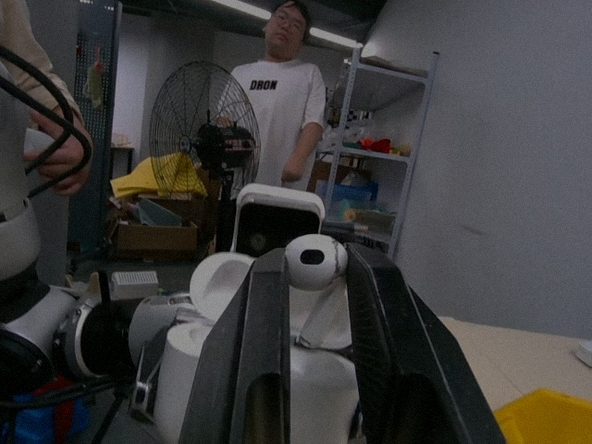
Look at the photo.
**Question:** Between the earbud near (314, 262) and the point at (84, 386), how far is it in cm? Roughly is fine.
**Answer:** approx. 27 cm

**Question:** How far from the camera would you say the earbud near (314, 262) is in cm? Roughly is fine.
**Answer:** approx. 10 cm

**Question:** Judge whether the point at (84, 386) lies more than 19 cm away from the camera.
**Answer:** yes

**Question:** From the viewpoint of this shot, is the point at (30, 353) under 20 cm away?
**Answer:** no

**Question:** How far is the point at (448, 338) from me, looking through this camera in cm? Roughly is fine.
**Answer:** approx. 7 cm

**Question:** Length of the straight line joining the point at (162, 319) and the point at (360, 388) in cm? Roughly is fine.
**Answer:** approx. 22 cm

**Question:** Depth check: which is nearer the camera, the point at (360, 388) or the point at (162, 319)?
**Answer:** the point at (360, 388)

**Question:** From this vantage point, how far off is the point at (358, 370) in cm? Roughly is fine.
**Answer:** approx. 8 cm

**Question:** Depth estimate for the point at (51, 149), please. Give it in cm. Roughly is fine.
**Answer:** approx. 26 cm

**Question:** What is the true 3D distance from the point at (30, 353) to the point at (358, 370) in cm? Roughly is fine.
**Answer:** approx. 25 cm

